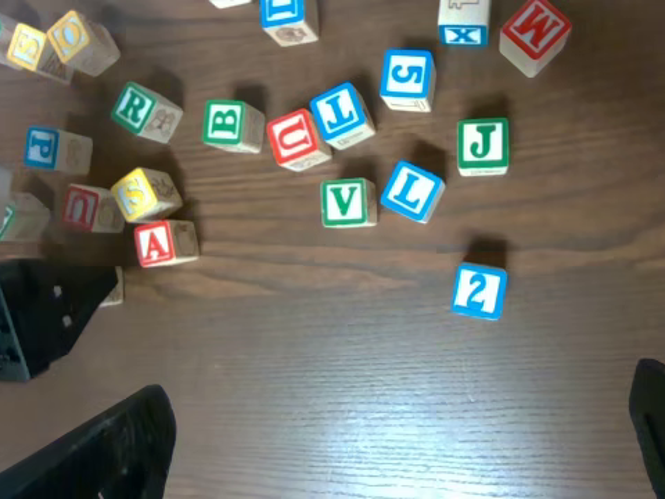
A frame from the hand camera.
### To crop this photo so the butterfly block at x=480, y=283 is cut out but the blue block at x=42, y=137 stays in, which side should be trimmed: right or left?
right

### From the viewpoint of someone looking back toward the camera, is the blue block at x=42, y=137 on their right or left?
right

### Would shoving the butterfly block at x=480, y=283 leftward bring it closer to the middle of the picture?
yes

